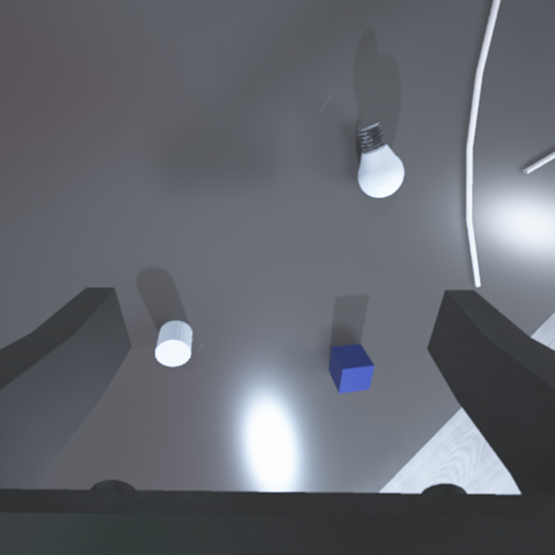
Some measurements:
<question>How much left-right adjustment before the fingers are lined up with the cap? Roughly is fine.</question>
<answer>70 millimetres left, roughly.</answer>
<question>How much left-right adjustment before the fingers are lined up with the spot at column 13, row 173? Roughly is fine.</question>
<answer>142 millimetres left, roughly.</answer>
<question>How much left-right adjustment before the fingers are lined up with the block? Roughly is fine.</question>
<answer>56 millimetres right, roughly.</answer>
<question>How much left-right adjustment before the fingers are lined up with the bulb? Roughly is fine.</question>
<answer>56 millimetres right, roughly.</answer>
